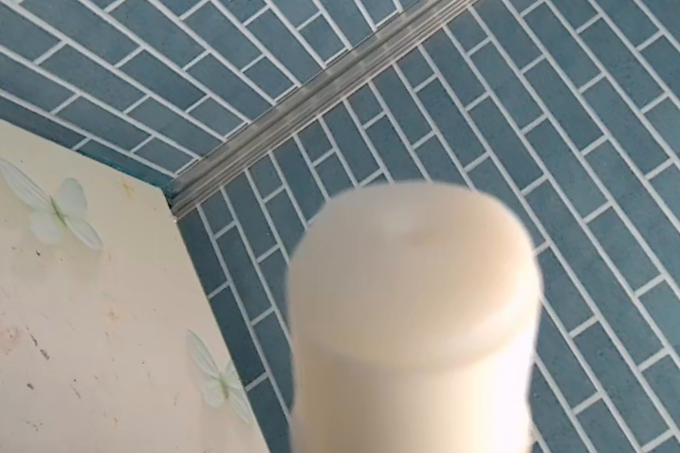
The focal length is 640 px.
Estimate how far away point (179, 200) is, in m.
0.84
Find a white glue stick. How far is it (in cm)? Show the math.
Location: (415, 271)
Opposite edges: (291, 427), (530, 427)
Apparent span = 530 - 291 = 239 px
Physical span: about 2.6 cm
Distance = focal length * physical span / apparent span = 640 * 2.6 / 239 = 7.0 cm
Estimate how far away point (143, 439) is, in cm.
52.3
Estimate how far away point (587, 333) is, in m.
0.69
